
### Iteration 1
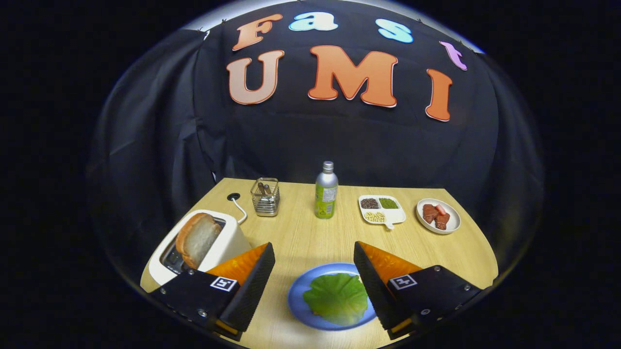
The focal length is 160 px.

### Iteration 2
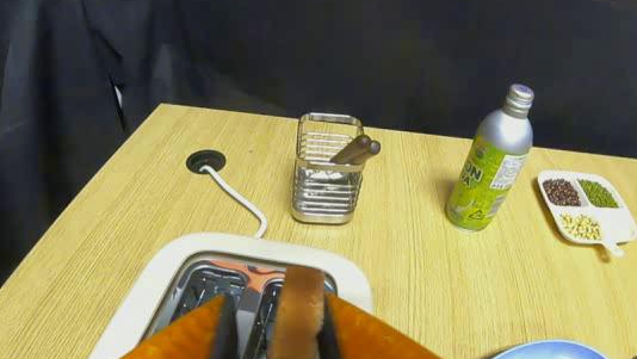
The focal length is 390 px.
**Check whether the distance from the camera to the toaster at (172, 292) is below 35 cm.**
Yes.

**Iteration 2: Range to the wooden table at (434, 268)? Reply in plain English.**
Maybe 40.8 cm.

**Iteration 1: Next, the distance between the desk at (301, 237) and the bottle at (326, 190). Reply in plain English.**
About 16.7 cm.

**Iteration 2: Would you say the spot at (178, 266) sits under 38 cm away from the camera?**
Yes.

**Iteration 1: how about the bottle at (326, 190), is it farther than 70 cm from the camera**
No.

